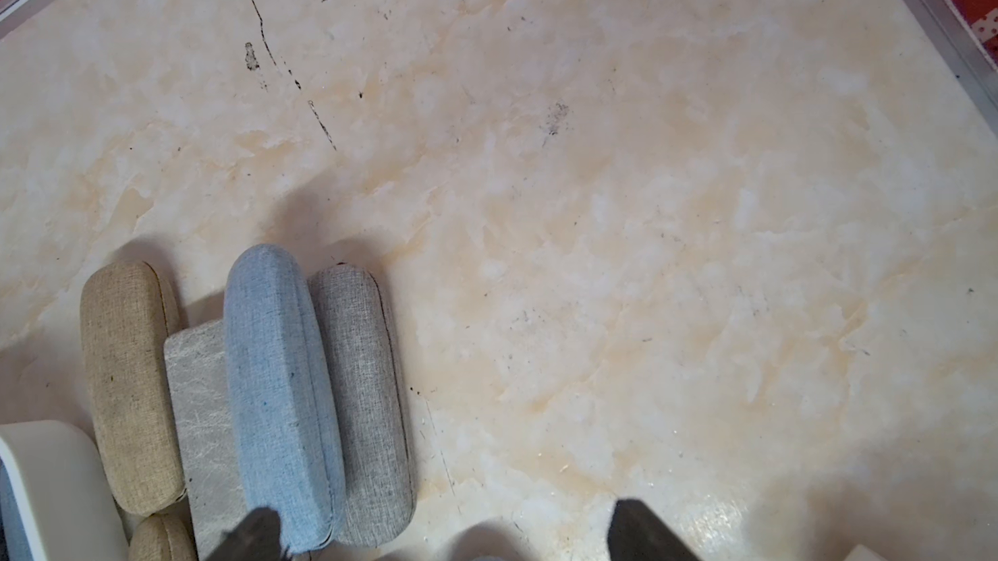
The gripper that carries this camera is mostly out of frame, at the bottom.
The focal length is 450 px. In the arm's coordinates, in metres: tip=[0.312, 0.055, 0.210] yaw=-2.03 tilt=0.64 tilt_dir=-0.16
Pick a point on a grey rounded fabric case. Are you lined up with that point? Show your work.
Grey rounded fabric case: pixel (345, 290)
Where the gripper would land if lowered vertically: (513, 420)
Offset right in the picture ≈ -0.101 m
Offset up in the picture ≈ 0.075 m
Picture right, in the arm's axes = (cos(yaw), sin(yaw)) = (cos(-2.03), sin(-2.03)) = (-0.443, -0.896)
Picture up, in the arm's axes = (-sin(yaw), cos(yaw)) = (0.896, -0.443)
Move = offset right * picture right + offset up * picture up = -0.101 * (-0.443, -0.896) + 0.075 * (0.896, -0.443) = (0.112, 0.057) m
New position = tip + move = (0.312, 0.055) + (0.112, 0.057) = (0.424, 0.112) m
Distance to move = sqrt(0.112^2 + 0.057^2) = 0.126 m
Lined up (within 0.02 m)? 0.126 >= 0.02, so no
